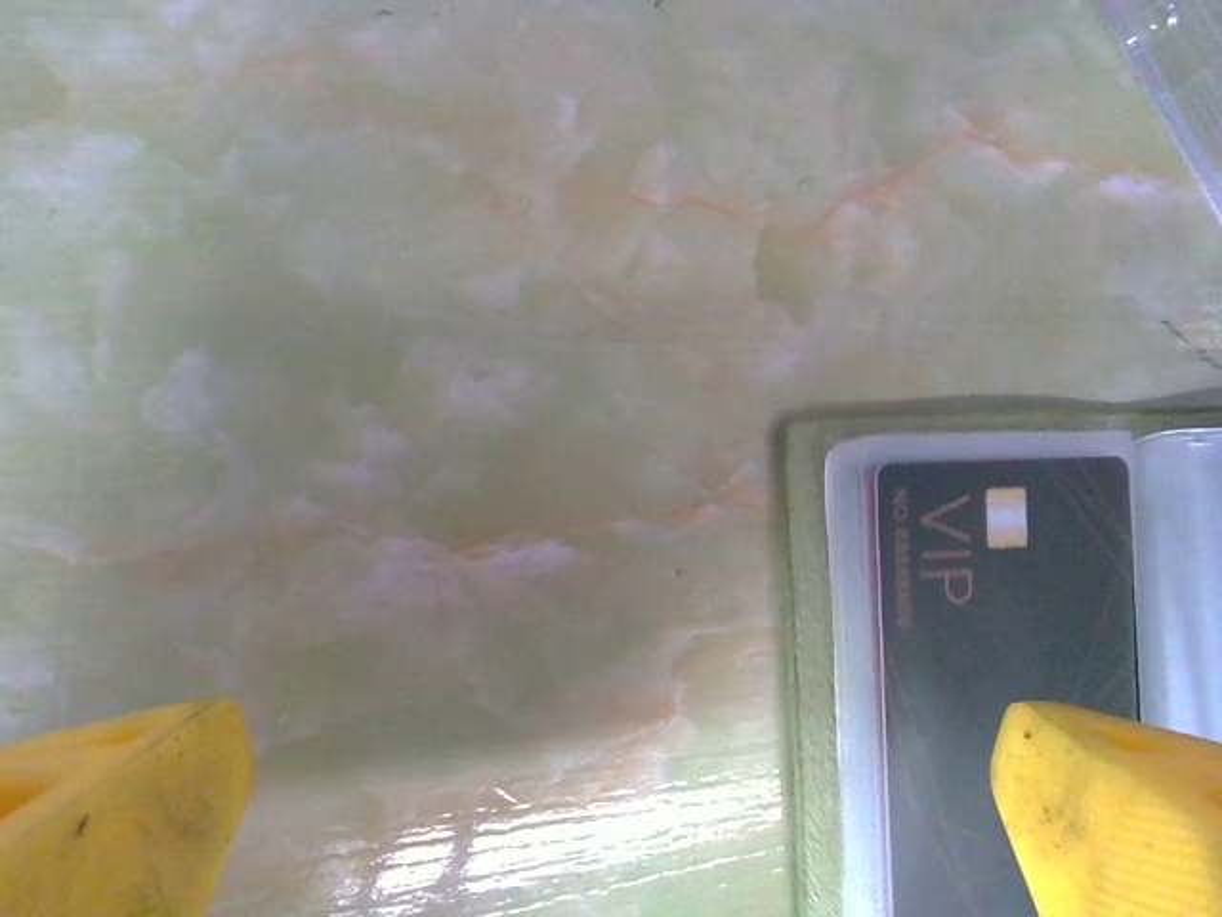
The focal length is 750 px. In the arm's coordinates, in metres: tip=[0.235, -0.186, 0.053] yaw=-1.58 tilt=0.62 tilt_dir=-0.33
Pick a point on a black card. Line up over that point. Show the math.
Black card: at (1003, 554)
Spot straight below the gripper: (570, 638)
Gap right in the picture ≈ 0.080 m
Gap up in the picture ≈ 0.015 m
Picture right, in the arm's axes = (cos(yaw), sin(yaw)) = (cos(-1.58), sin(-1.58)) = (-0.009, -1.000)
Picture up, in the arm's axes = (-sin(yaw), cos(yaw)) = (1.000, -0.009)
Move = gap right · picture right + gap up · picture up = 0.080 · (-0.009, -1.000) + 0.015 · (1.000, -0.009) = (0.014, -0.080) m
New position = tip + move = (0.235, -0.186) + (0.014, -0.080) = (0.249, -0.266) m
Length of the move = √(0.014² + (-0.080)²) = 0.081 m
Lined up already (within 0.02 m)? 0.081 ≥ 0.02, so no
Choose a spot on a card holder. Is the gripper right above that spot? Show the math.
Card holder: at (833, 453)
Spot straight below the gripper: (570, 638)
Gap right in the picture ≈ 0.051 m
Gap up in the picture ≈ 0.034 m
Picture right, in the arm's axes = (cos(yaw), sin(yaw)) = (cos(-1.58), sin(-1.58)) = (-0.009, -1.000)
Picture up, in the arm's axes = (-sin(yaw), cos(yaw)) = (1.000, -0.009)
Move = gap right · picture right + gap up · picture up = 0.051 · (-0.009, -1.000) + 0.034 · (1.000, -0.009) = (0.034, -0.051) m
New position = tip + move = (0.235, -0.186) + (0.034, -0.051) = (0.269, -0.237) m
Length of the move = √(0.034² + (-0.051)²) = 0.061 m
Lined up (within 0.02 m)? 0.061 ≥ 0.02, so no
